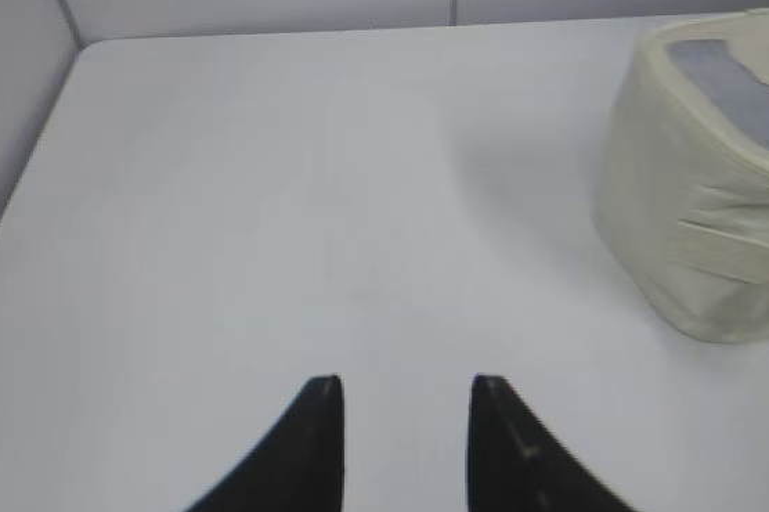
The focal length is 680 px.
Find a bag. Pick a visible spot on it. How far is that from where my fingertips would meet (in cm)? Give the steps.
Where the fingertips would meet: pixel (402, 418), depth ≈ 12.0 cm
Bag: pixel (722, 179), depth ≈ 34.4 cm
Ahead = object depth − fingertip depth = 34.4 − 12.0 = 22.4 cm
Right of the fingertips ≈ 16.4 cm
Down from the fingertips ≈ -6.2 cm
Straight-line distance = √(ahead² + right² + down²) = √(22.4² + 16.4² + (-6.2)²) = 28.4 cm
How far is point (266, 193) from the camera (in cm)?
52.5
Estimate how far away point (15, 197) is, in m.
0.524
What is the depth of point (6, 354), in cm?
42.4
